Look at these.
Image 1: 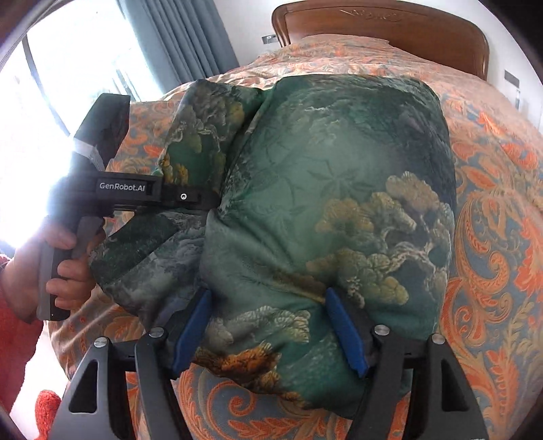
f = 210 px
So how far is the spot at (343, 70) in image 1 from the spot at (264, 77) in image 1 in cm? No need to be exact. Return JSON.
{"value_cm": 30}

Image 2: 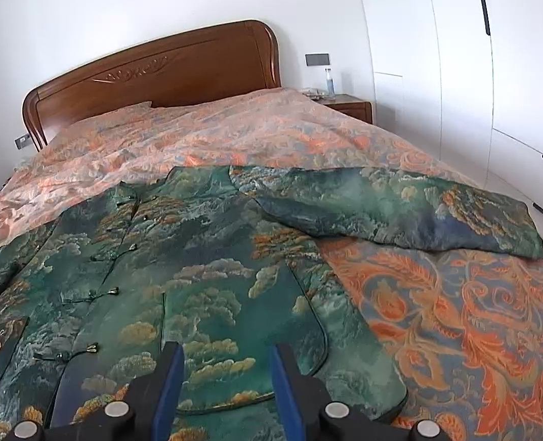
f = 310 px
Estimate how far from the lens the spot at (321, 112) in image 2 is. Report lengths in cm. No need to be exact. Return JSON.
{"value_cm": 104}

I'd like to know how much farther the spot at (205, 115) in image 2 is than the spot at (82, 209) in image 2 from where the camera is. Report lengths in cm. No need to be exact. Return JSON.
{"value_cm": 86}

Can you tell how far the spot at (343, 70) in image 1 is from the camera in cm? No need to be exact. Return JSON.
{"value_cm": 52}

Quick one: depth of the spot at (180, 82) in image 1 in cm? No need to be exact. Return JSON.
{"value_cm": 132}

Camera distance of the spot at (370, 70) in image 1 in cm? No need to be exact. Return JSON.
{"value_cm": 50}

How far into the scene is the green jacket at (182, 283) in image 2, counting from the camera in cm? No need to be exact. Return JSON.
{"value_cm": 30}

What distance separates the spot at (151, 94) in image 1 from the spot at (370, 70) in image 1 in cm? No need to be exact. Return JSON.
{"value_cm": 174}

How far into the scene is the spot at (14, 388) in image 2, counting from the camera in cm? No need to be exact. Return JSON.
{"value_cm": 19}

